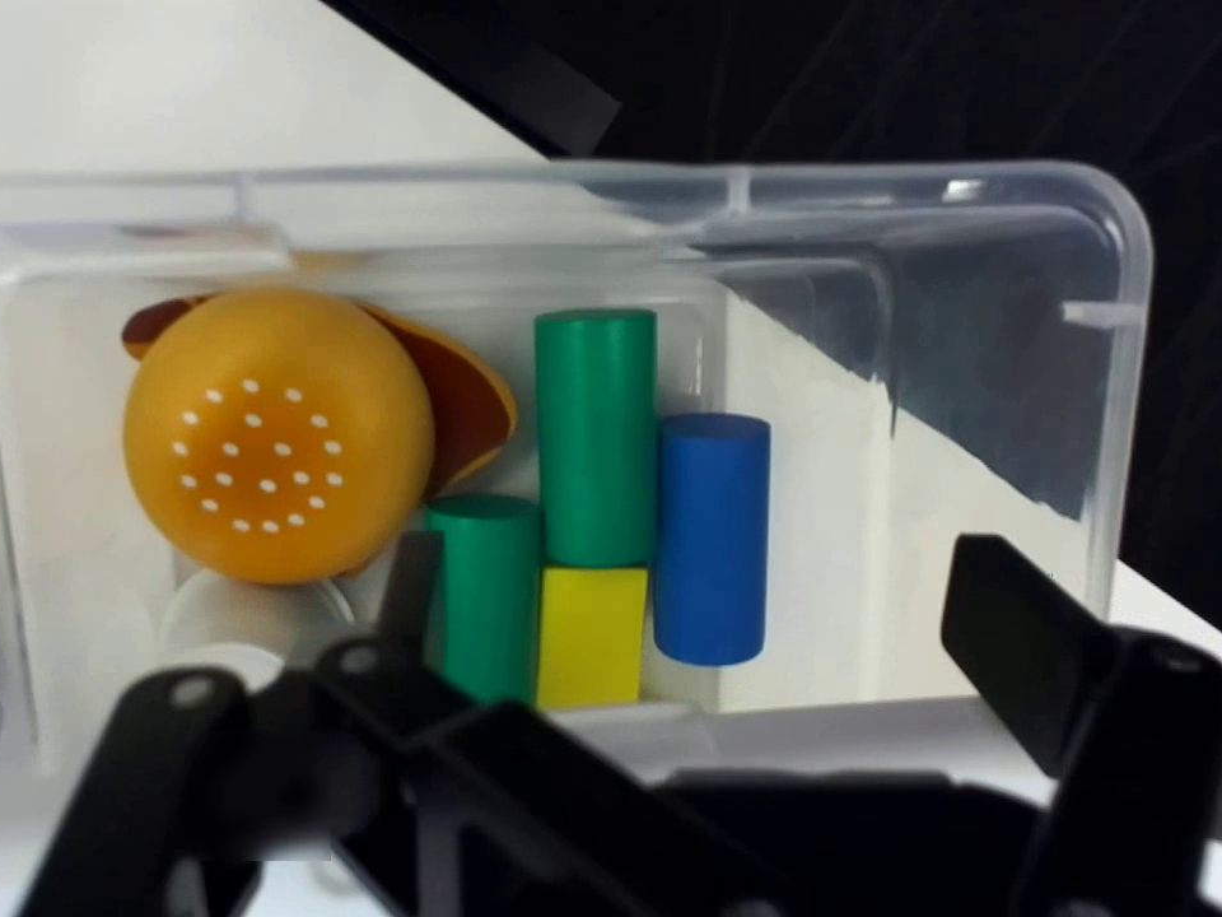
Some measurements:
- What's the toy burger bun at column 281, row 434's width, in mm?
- 67 mm
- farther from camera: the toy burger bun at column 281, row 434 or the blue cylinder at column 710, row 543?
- the blue cylinder
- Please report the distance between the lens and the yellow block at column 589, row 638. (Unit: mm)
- 241 mm
